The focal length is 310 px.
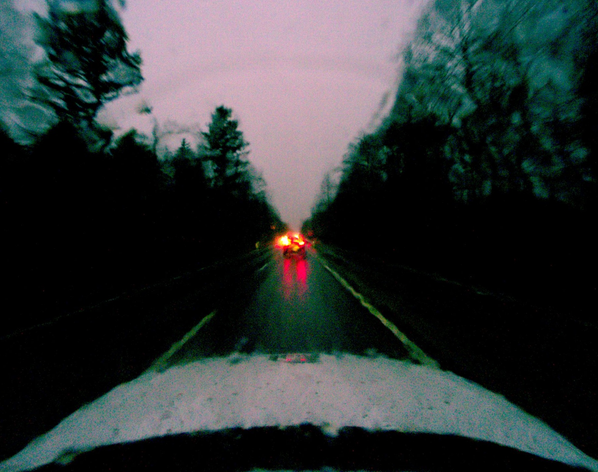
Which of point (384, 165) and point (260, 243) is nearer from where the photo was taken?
point (384, 165)

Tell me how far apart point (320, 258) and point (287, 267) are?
3.09 meters

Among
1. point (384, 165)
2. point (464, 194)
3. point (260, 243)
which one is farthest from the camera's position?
point (260, 243)

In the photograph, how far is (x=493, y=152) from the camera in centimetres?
1401

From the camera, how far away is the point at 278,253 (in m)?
23.5

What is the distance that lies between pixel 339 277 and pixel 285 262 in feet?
40.6

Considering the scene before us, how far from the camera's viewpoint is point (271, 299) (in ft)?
24.9

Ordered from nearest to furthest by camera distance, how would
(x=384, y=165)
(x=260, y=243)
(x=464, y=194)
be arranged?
(x=464, y=194) < (x=384, y=165) < (x=260, y=243)

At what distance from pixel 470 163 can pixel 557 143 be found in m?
8.88

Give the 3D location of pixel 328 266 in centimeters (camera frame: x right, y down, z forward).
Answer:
(150, 158, 1636)

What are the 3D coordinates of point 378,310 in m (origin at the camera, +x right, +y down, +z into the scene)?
(1.66, 1.55, 6.63)

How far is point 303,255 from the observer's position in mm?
23490

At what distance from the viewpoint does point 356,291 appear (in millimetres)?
8572

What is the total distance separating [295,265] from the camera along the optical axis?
23.5 metres

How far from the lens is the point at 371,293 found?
343 inches

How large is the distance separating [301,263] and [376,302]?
16.5 m

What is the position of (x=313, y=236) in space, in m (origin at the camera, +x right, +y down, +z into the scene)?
(2.28, 0.14, 49.50)

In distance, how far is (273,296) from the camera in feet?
26.1

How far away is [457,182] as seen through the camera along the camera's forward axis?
18.6m

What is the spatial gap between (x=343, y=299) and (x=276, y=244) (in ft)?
52.7

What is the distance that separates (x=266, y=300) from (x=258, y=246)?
139 feet

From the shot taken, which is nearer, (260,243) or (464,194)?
(464,194)
